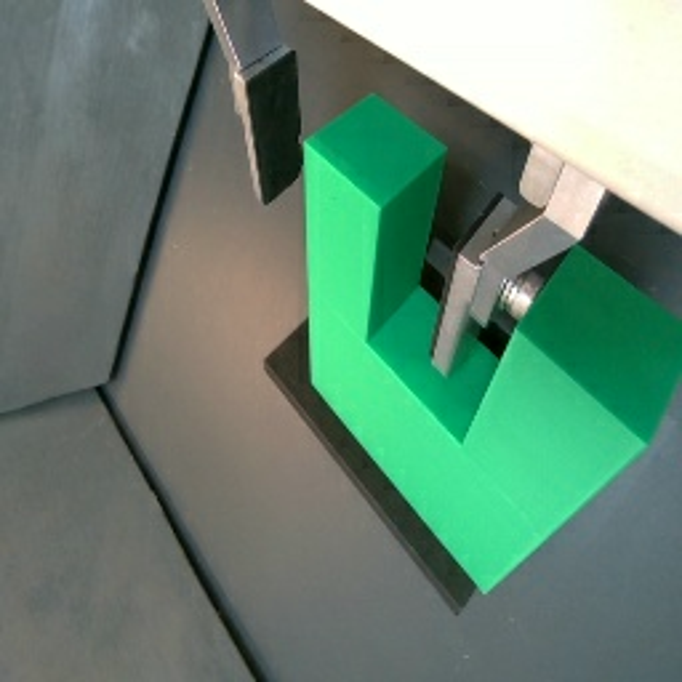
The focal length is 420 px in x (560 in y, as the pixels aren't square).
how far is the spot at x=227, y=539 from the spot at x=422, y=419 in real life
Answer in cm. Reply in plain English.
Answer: The spot at x=227, y=539 lies at a distance from the spot at x=422, y=419 of about 19.1cm.
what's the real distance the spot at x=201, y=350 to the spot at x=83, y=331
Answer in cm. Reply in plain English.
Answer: A string stretched from the spot at x=201, y=350 to the spot at x=83, y=331 would measure 10.8cm.
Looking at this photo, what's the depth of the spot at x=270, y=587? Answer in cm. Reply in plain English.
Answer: The photo places the spot at x=270, y=587 at a depth of 26.2cm.
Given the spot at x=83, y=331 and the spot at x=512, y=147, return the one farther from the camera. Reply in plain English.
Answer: Of the spot at x=83, y=331 and the spot at x=512, y=147, the more remote from the camera is the spot at x=83, y=331.
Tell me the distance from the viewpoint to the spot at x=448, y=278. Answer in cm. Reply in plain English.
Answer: Relative to the camera, the spot at x=448, y=278 sits at a depth of 12.3cm.
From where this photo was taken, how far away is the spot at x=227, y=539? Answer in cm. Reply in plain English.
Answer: Measured from the camera, the spot at x=227, y=539 is 28.0cm away.
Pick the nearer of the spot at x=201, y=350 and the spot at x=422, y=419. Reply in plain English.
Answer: From the camera's viewpoint, the closer of the spot at x=201, y=350 and the spot at x=422, y=419 is the spot at x=422, y=419.
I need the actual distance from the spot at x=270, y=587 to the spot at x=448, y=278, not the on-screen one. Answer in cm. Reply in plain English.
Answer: The real-world distance between the spot at x=270, y=587 and the spot at x=448, y=278 is approximately 20.5cm.
